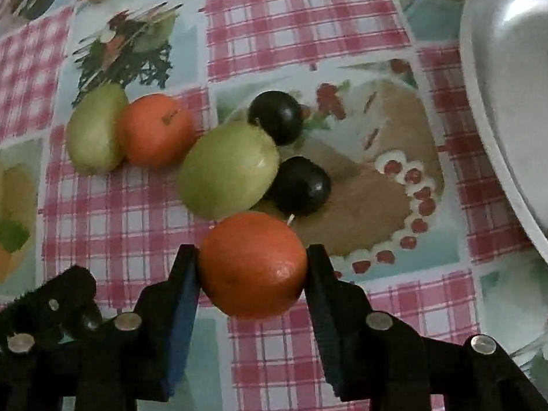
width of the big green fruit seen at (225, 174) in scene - 3.9 cm
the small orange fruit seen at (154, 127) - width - 4.0 cm
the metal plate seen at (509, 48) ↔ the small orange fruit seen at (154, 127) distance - 21.5 cm
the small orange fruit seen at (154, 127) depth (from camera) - 17.0 cm
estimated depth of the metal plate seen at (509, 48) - 17.0 cm
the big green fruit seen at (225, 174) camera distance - 15.2 cm
